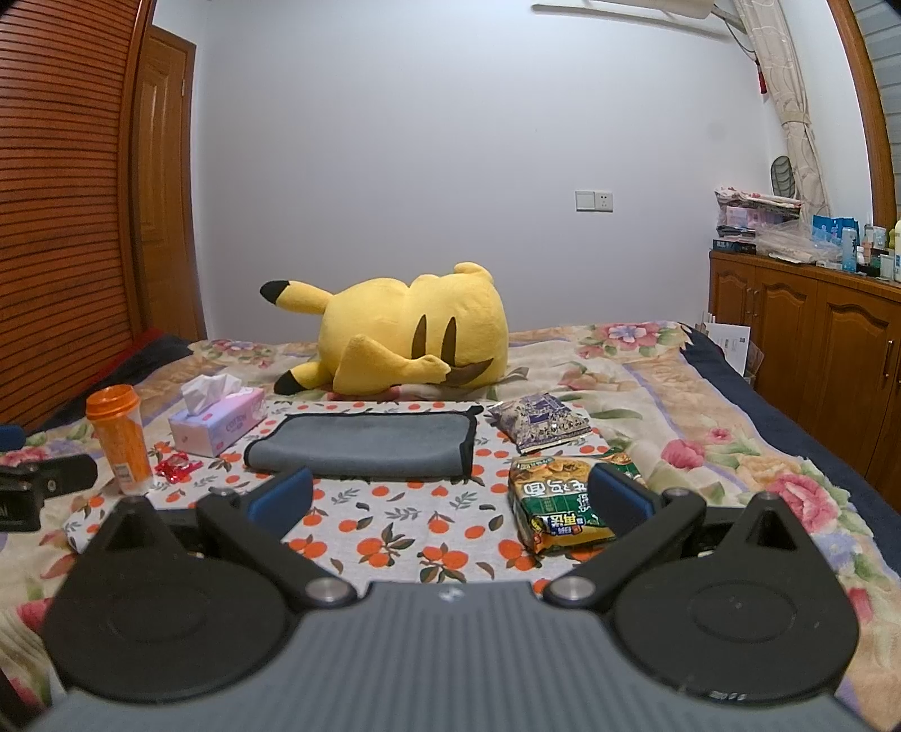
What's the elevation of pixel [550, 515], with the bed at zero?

It's 1.6 inches up.

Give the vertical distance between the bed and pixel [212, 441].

Its height is 0.8 inches.

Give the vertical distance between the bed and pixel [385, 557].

It's 0.0 inches up.

